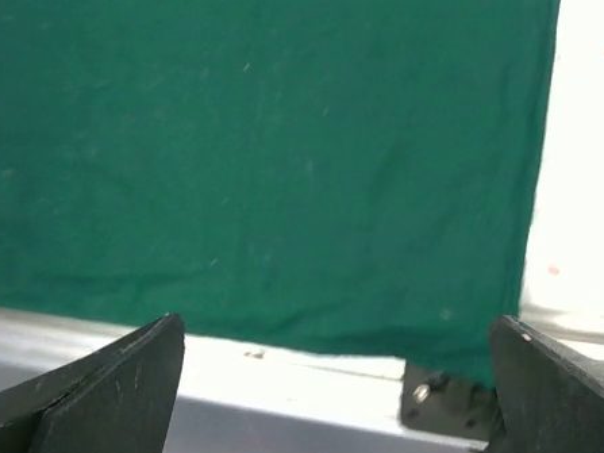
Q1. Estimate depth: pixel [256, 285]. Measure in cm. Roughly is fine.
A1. 38 cm.

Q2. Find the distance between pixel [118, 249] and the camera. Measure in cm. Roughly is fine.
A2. 41 cm.

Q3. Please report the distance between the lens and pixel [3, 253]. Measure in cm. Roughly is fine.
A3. 44 cm.

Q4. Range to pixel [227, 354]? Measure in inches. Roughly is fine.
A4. 16 in.

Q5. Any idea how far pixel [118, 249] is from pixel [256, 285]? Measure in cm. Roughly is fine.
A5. 11 cm.

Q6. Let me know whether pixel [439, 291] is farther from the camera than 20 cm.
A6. Yes.

